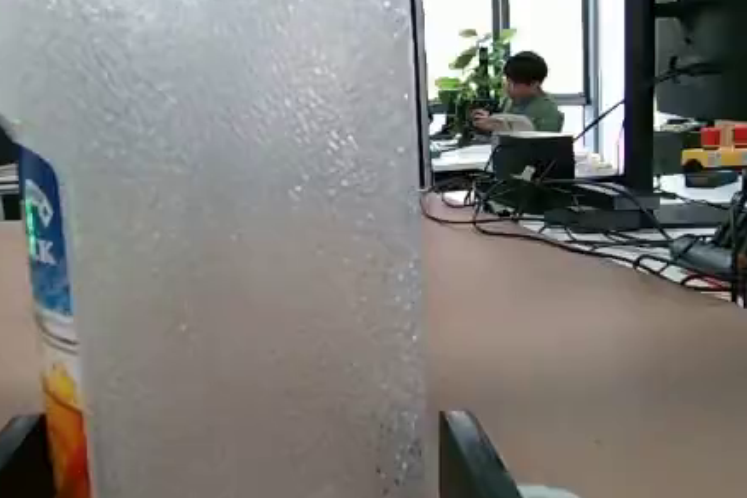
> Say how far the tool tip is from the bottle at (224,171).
7.4cm
